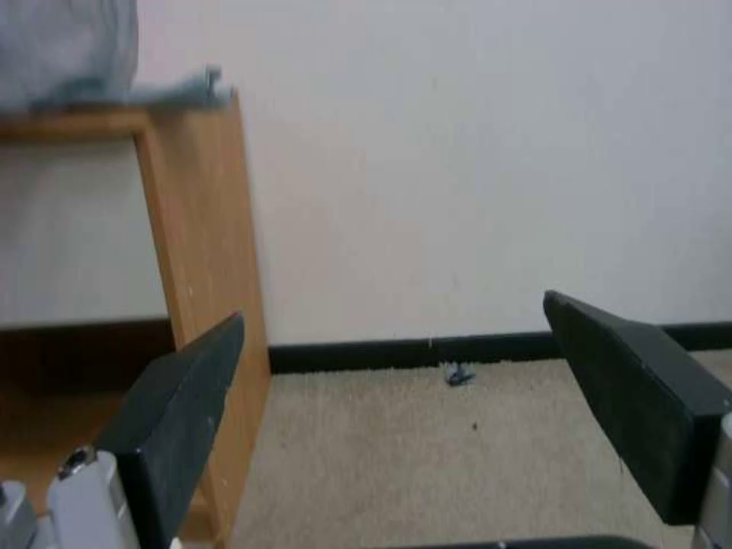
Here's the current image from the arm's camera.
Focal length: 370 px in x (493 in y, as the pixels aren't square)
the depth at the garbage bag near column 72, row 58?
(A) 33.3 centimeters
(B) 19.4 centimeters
(A)
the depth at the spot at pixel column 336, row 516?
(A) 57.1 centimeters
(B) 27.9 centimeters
(A)
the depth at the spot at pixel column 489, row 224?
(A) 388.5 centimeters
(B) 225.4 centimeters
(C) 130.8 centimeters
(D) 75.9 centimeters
(D)
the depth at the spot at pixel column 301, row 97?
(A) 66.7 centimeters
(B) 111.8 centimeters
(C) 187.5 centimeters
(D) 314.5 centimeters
(A)
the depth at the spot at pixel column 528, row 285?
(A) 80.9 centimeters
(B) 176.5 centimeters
(A)
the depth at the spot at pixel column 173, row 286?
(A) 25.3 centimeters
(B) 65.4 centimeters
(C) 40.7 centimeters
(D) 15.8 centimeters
(C)
